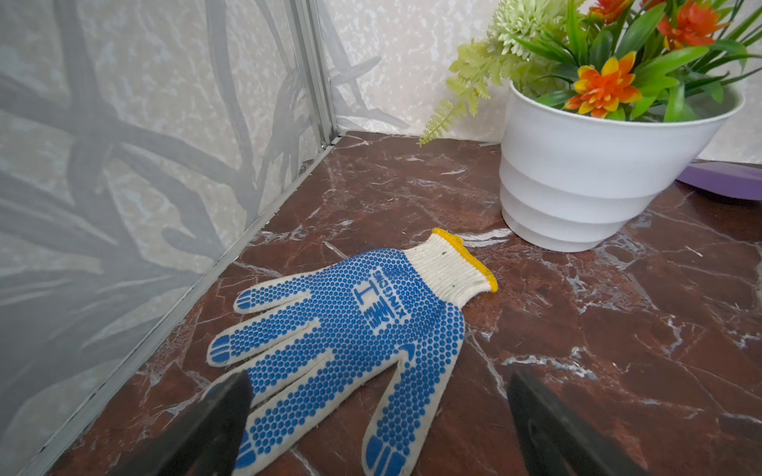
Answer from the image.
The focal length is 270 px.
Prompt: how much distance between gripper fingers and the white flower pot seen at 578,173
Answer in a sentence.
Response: Distance from the claw tips to the white flower pot seen at 578,173 is estimated at 7.0 inches.

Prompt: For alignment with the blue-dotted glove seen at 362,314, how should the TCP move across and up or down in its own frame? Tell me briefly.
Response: Move 0.5 inches to the left and 2.2 inches down.

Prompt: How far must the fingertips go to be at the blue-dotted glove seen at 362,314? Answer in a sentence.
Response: Measured from the fingertips, the blue-dotted glove seen at 362,314 is 4.4 inches away.

